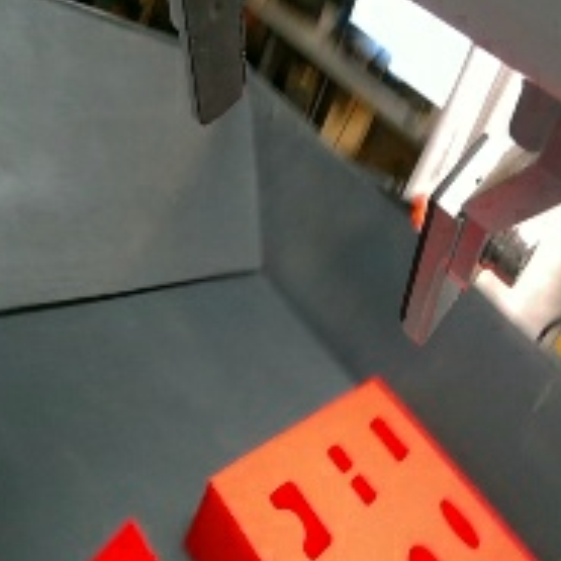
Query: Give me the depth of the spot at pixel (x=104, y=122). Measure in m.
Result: ~0.454 metres
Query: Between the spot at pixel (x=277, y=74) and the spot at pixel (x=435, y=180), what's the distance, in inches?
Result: ~102.6 inches
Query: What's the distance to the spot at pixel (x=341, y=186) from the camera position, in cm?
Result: ~57.3 centimetres
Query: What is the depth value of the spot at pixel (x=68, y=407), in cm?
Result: ~34.1 centimetres
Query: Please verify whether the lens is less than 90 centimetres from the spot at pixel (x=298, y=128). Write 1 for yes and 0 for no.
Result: 1
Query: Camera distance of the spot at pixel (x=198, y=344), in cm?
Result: ~46.2 centimetres
